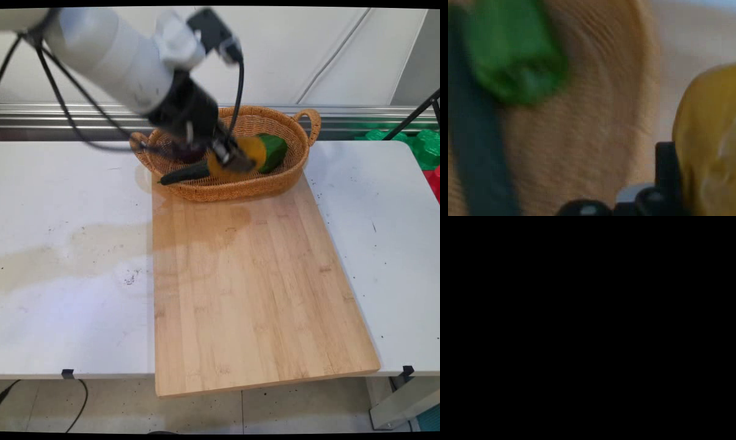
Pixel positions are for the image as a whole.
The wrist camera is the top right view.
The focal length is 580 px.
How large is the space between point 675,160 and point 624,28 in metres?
0.29

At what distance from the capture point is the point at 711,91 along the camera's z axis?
0.17 m

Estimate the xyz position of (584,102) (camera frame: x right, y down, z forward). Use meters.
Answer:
(-0.006, -0.004, 0.460)

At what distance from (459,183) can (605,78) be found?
133 mm

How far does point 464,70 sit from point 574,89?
0.09 meters

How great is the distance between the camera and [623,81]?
44.7cm

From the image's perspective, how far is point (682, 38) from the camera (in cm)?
47.0

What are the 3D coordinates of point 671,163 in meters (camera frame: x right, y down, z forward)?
(0.022, 0.015, 0.160)

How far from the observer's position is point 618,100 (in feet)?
1.46

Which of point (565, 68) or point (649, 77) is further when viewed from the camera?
point (565, 68)

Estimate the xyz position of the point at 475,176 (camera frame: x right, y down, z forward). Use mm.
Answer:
(-78, 46, 407)

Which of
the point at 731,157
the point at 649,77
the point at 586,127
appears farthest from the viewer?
the point at 586,127

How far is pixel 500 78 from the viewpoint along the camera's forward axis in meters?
0.42

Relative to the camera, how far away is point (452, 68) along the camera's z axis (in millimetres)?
443

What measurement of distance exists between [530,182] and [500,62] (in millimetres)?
100

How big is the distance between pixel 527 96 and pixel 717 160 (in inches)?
12.33

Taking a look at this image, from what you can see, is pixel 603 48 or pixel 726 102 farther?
pixel 603 48

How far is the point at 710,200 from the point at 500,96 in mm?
307

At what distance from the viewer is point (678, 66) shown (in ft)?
1.52

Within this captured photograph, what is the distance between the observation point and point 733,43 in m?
0.46

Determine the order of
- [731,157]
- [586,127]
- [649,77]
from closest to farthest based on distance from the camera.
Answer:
1. [731,157]
2. [649,77]
3. [586,127]

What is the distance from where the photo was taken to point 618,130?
438 millimetres
